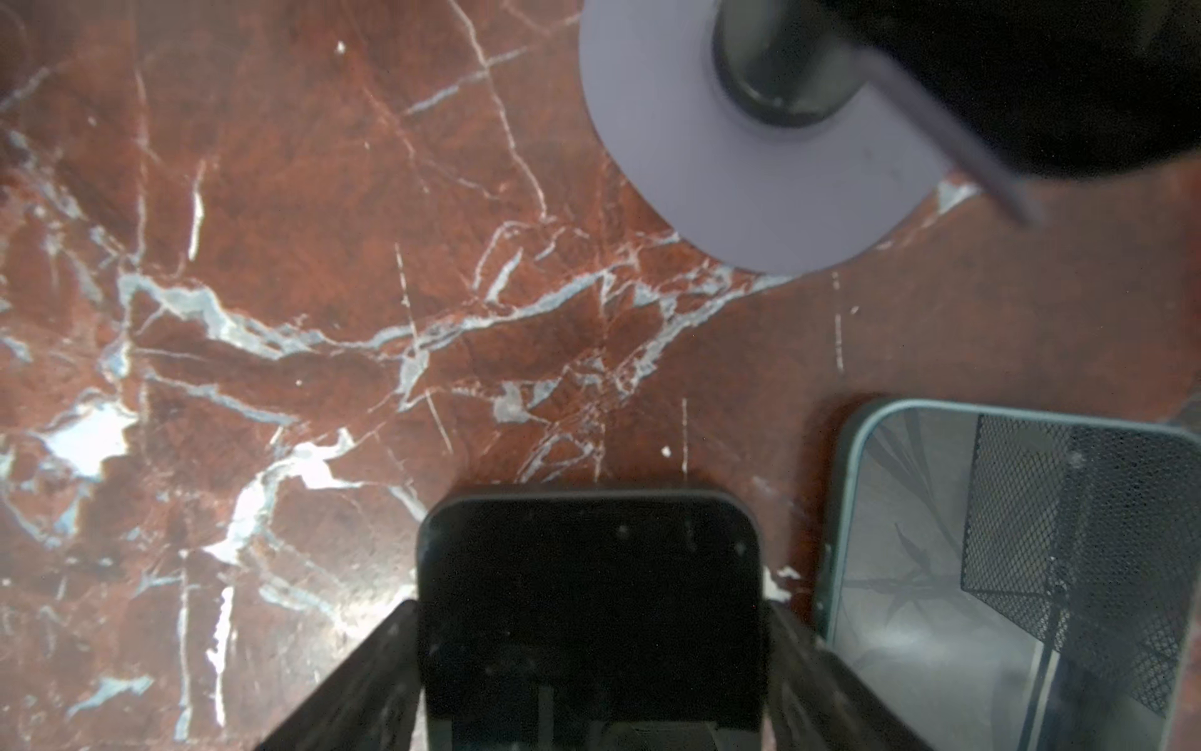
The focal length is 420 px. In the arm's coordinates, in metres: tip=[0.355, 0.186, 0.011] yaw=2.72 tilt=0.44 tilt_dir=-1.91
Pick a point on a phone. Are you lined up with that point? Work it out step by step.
Phone: at (590, 596)
Going straight down, the gripper lands at: (589, 619)
Error right in the image: about 0.000 m
Error up in the image: about 0.010 m
Image right, in the arm's axes = (cos(yaw), sin(yaw)) = (cos(2.72), sin(2.72)) = (-0.912, 0.409)
Image up, in the arm's axes = (-sin(yaw), cos(yaw)) = (-0.409, -0.912)
Move = error right * image right + error up * image up = 0.000 * (-0.912, 0.409) + 0.010 * (-0.409, -0.912) = (-0.004, -0.009) m
Goal = tip + move = (0.355, 0.186) + (-0.004, -0.009) = (0.351, 0.177) m
Distance to move = sqrt((-0.004)^2 + (-0.009)^2) = 0.010 m
Lined up (within 0.02 m)? 0.010 < 0.02, so yes
